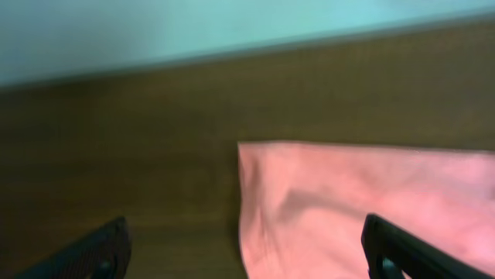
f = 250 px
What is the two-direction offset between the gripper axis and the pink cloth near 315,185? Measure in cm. 5.0 cm right, 3.9 cm down.
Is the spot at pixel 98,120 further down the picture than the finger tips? No.
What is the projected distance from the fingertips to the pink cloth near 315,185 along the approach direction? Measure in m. 0.081 m.
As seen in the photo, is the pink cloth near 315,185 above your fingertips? Yes.
